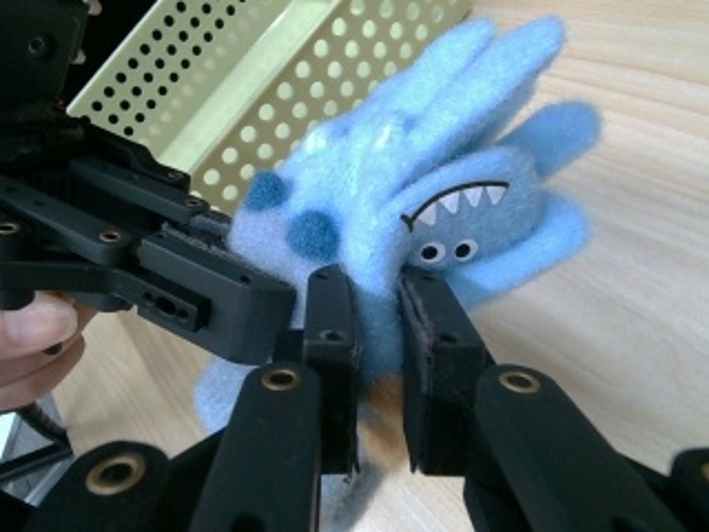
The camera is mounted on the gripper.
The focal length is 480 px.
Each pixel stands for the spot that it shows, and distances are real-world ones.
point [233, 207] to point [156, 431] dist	15 cm
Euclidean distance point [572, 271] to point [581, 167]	5 cm
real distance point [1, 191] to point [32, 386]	10 cm
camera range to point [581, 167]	23 cm
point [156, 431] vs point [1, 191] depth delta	17 cm
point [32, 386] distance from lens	18 cm
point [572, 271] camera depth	21 cm
